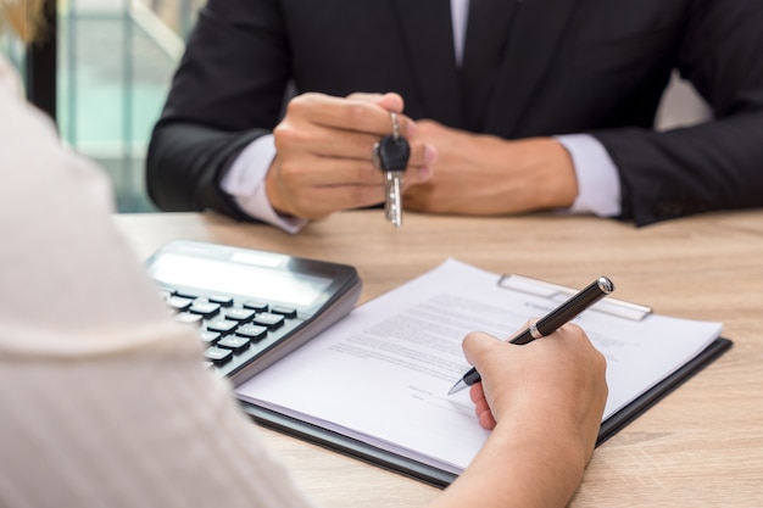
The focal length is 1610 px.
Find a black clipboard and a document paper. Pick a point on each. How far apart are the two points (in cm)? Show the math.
Black clipboard: at (446, 475), depth ≈ 92.4 cm
Document paper: at (427, 358), depth ≈ 105.4 cm
Offset in the image plane ≈ 5.9 cm
Depth offset = 105.4 - 92.4 = 13.0 cm
Straight-line distance = √(offset in the image plane² + depth offset²) = √(5.9² + 13.0²) = 14.3 cm
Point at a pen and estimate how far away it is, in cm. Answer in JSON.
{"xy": [550, 322], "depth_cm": 98.4}
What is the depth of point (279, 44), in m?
1.776
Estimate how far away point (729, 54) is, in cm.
169.8
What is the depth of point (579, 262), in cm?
132.0
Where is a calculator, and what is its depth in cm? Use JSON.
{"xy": [251, 301], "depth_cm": 108.9}
